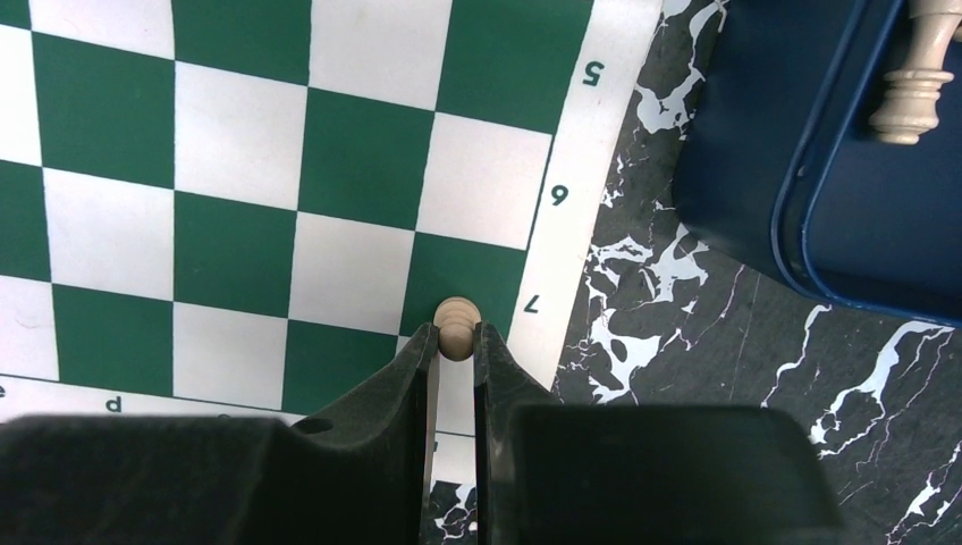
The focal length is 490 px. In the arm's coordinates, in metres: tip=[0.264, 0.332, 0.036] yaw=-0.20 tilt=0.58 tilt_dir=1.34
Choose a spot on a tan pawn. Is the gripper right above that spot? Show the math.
Tan pawn: pixel (458, 315)
Spot straight below the gripper: (456, 335)
Gap right in the picture ≈ 0.001 m
Gap up in the picture ≈ 0.004 m
Picture right, in the arm's axes = (cos(yaw), sin(yaw)) = (cos(-0.20), sin(-0.20)) = (0.980, -0.199)
Picture up, in the arm's axes = (-sin(yaw), cos(yaw)) = (0.199, 0.980)
Move = gap right × picture right + gap up × picture up = 0.001 × (0.980, -0.199) + 0.004 × (0.199, 0.980) = (0.002, 0.004) m
Goal = tip + move = (0.264, 0.332) + (0.002, 0.004) = (0.266, 0.336) m
Length of the move = √(0.002² + 0.004²) = 0.004 m
Lined up (within 0.02 m)? 0.004 < 0.02, so yes
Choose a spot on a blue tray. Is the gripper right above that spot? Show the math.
Blue tray: pixel (863, 221)
Spot straight below the gripper: (456, 335)
Gap right in the picture ≈ 0.137 m
Gap up in the picture ≈ 0.031 m
Picture right, in the arm's axes = (cos(yaw), sin(yaw)) = (cos(-0.20), sin(-0.20)) = (0.980, -0.199)
Picture up, in the arm's axes = (-sin(yaw), cos(yaw)) = (0.199, 0.980)
Move = gap right × picture right + gap up × picture up = 0.137 × (0.980, -0.199) + 0.031 × (0.199, 0.980) = (0.140, 0.003) m
Goal = tip + move = (0.264, 0.332) + (0.140, 0.003) = (0.404, 0.335) m
Length of the move = √(0.140² + 0.003²) = 0.140 m
Lined up (within 0.02 m)? 0.140 ≥ 0.02, so no
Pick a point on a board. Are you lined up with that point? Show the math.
Board: pixel (295, 167)
Spot straight below the gripper: (456, 335)
Gap right in the picture ≈ -0.049 m
Gap up in the picture ≈ 0.048 m
Picture right, in the arm's axes = (cos(yaw), sin(yaw)) = (cos(-0.20), sin(-0.20)) = (0.980, -0.199)
Picture up, in the arm's axes = (-sin(yaw), cos(yaw)) = (0.199, 0.980)
Move = gap right × picture right + gap up × picture up = -0.049 × (0.980, -0.199) + 0.048 × (0.199, 0.980) = (-0.038, 0.057) m
Goal = tip + move = (0.264, 0.332) + (-0.038, 0.057) = (0.226, 0.389) m
Length of the move = √((-0.038)² + 0.057²) = 0.069 m
Lined up (within 0.02 m)? 0.069 ≥ 0.02, so no
